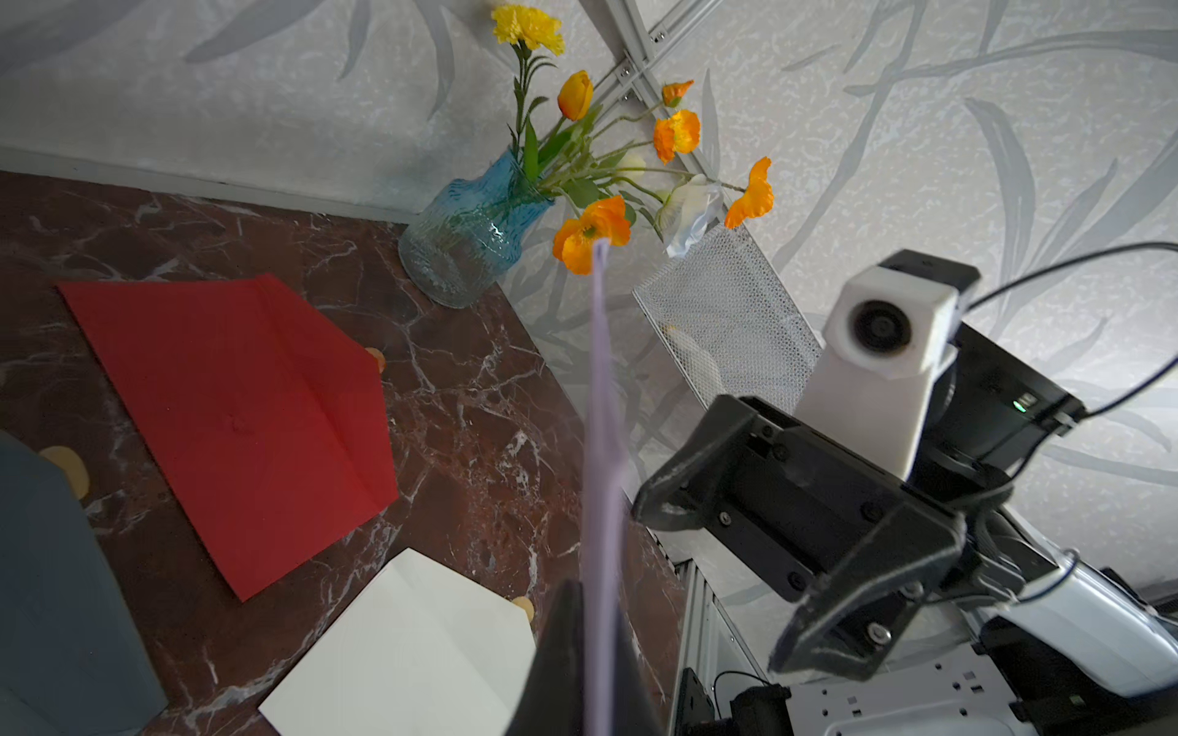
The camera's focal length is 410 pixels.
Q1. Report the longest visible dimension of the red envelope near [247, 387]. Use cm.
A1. 22 cm

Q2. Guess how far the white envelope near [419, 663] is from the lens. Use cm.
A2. 32 cm

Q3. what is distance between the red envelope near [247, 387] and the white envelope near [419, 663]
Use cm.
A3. 24 cm

